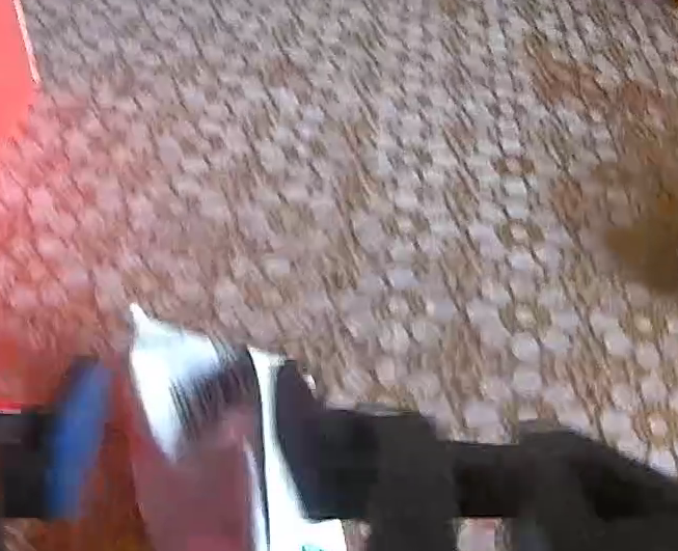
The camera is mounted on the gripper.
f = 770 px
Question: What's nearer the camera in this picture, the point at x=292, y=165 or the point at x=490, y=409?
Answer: That would be the point at x=490, y=409.

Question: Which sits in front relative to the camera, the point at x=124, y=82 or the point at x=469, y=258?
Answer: The point at x=469, y=258.

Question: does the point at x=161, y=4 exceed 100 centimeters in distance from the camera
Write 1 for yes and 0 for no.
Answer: 0

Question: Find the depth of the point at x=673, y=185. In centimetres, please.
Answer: Somewhere near 33.7 centimeters.

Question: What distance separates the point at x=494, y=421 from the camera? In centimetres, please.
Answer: About 25.3 centimeters.

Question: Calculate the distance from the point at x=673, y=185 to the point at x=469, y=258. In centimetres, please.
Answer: About 11.5 centimeters, straight-line.

